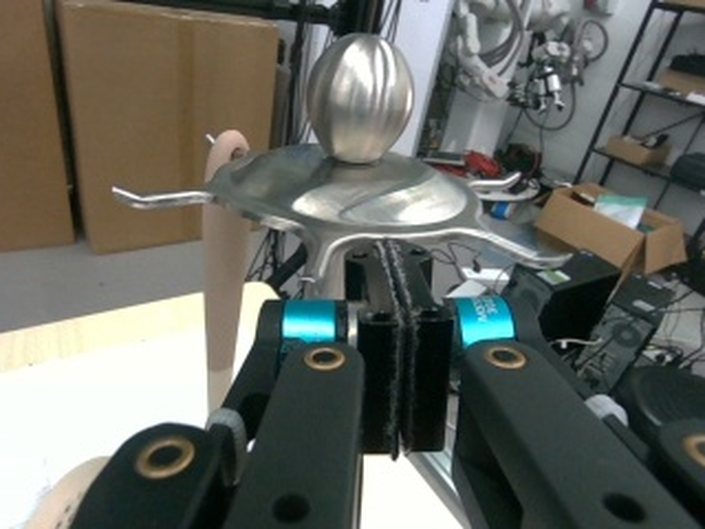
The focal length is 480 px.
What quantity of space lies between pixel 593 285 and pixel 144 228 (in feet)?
5.48

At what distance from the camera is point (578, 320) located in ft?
5.42

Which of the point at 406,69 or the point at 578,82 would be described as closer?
the point at 406,69

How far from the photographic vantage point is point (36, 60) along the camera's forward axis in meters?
1.49

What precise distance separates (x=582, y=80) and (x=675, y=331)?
158.7 centimetres

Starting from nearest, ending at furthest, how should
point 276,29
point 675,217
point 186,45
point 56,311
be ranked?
point 56,311 → point 186,45 → point 276,29 → point 675,217

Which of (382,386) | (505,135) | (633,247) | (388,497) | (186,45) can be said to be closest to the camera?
(382,386)

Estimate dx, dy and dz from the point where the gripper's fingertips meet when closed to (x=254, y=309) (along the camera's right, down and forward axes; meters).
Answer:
(-0.155, 0.063, 0.616)

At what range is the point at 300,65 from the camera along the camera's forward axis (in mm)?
1233

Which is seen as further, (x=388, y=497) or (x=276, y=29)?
(x=276, y=29)

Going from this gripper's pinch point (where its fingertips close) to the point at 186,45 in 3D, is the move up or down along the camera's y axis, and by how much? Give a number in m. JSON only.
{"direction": "up", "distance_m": 0.770}

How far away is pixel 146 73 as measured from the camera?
161.2cm

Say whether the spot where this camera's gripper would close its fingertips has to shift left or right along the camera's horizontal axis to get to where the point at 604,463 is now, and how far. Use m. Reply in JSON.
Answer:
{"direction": "right", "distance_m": 0.022}

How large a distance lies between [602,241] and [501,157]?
101.7 cm

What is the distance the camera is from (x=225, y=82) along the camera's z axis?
1780mm

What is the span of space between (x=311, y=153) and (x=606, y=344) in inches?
65.83

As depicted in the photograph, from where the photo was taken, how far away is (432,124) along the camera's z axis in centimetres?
294.3

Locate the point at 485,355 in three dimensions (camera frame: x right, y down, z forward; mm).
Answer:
(19, 13, 70)

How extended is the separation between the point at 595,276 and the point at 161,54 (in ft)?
5.44

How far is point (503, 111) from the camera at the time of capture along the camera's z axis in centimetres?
289.2

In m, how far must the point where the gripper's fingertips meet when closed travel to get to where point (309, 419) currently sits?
0.06

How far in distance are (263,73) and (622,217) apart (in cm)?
184.7

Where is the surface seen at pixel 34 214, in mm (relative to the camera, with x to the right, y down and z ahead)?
(-1179, -183, 1718)

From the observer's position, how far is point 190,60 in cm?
167.2

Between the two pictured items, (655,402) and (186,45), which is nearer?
(655,402)

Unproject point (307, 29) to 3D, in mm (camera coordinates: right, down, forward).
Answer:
(-117, -600, 1216)

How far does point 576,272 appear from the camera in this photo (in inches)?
64.33
